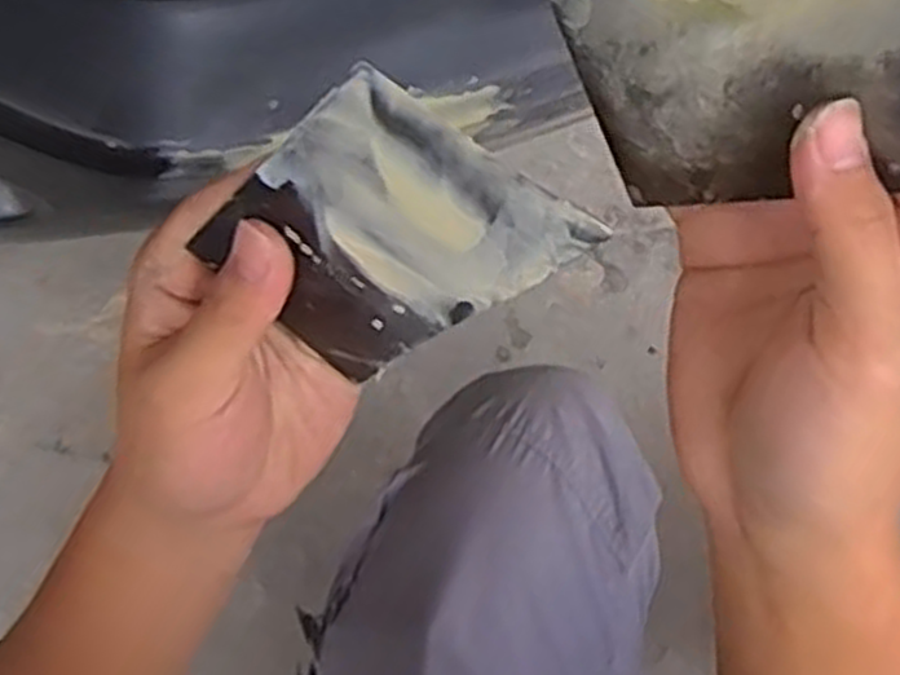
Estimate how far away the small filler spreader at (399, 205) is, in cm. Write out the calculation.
Edge pixels: (305, 114), (526, 294)
Physical span ≈ 7.8 cm
Span in the image = √((526 - 305)² + (294 - 114)²) = 285 px
Focal length ≈ 1000 px
Distance from the camera = focal length × physical span / span in the image = 1000 × 7.8 / 285 = 27.4 cm
